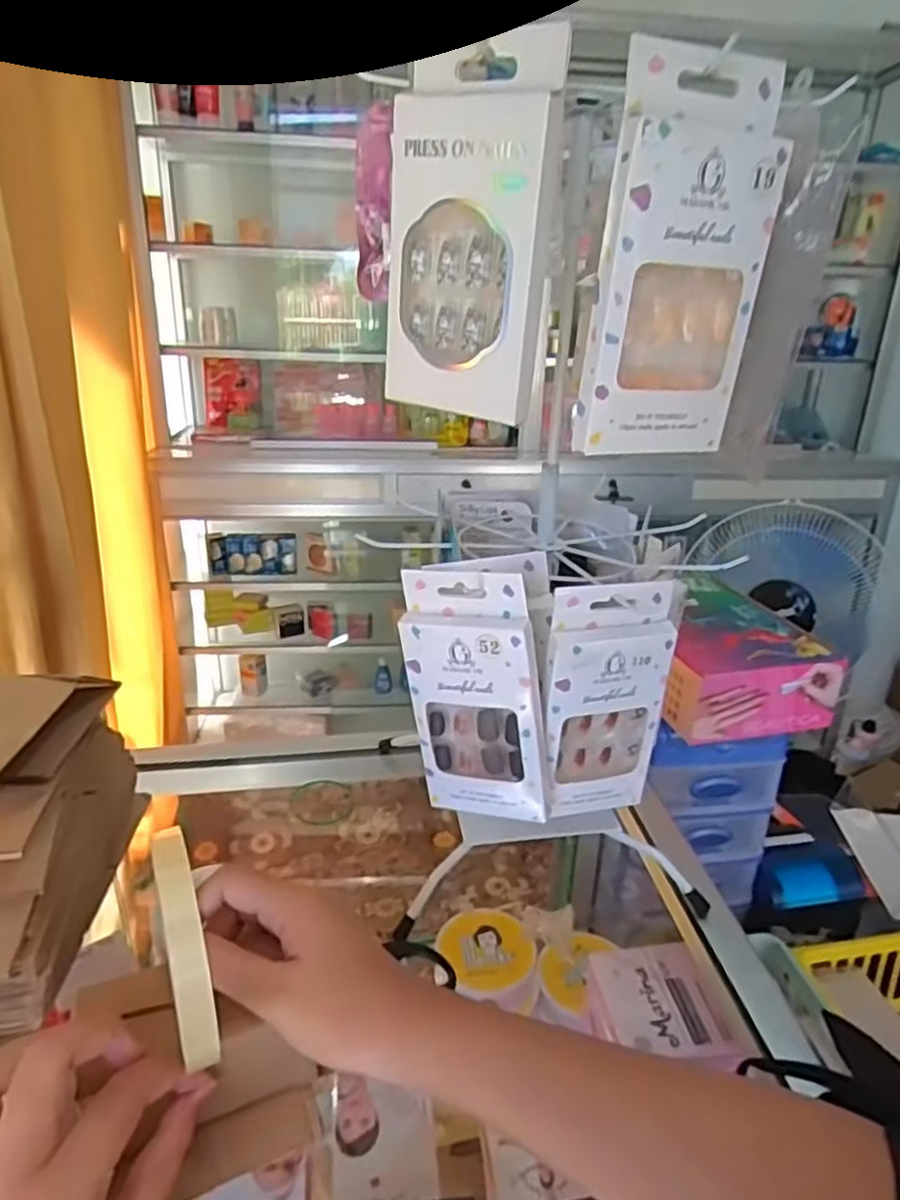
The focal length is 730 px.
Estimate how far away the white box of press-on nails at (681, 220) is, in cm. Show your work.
Edges: (715, 46), (652, 454)
Actual size ≈ 16.1 cm
Size in the image = √((715 - 652)² + (454 - 46)²) = 413 px
Distance from the camera = focal length × actual size / size in the image = 730 × 16.1 / 413 = 28.5 cm
